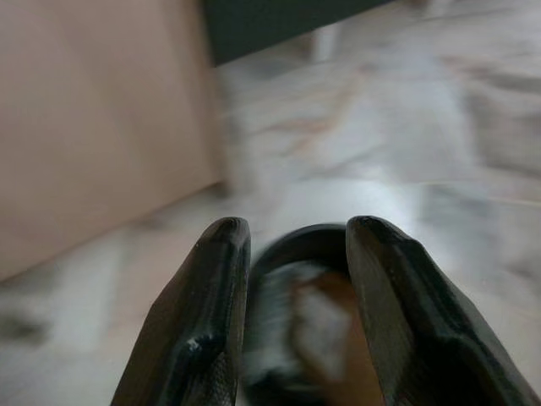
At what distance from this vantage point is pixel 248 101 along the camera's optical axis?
0.839m

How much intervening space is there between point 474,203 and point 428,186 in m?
0.114

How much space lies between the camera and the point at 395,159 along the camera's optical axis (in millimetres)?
819

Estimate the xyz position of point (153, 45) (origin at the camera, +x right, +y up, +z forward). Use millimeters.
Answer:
(-113, 146, 316)

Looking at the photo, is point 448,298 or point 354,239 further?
point 354,239

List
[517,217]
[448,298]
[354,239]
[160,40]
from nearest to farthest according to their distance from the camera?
[448,298] < [354,239] < [160,40] < [517,217]

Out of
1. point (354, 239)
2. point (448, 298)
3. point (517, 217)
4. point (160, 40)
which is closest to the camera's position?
point (448, 298)

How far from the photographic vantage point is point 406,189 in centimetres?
80.1

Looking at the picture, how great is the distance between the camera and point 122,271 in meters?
0.770

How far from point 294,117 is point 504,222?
54.9 cm

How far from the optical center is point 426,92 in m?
0.870

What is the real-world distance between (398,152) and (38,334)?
0.945m

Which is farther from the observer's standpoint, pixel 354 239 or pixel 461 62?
pixel 461 62

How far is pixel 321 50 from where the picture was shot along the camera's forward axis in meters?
0.844

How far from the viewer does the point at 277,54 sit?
885 millimetres

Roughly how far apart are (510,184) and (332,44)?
55.0cm

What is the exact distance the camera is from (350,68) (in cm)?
88.2

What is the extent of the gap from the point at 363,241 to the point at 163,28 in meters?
0.303

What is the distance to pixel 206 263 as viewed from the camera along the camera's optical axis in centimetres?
6.9

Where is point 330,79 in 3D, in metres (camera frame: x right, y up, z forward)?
(0.143, 0.310, 0.869)

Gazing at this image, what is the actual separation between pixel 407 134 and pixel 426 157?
0.071 metres

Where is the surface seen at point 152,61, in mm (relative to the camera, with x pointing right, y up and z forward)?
(-119, 136, 330)

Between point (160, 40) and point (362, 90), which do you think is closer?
point (160, 40)
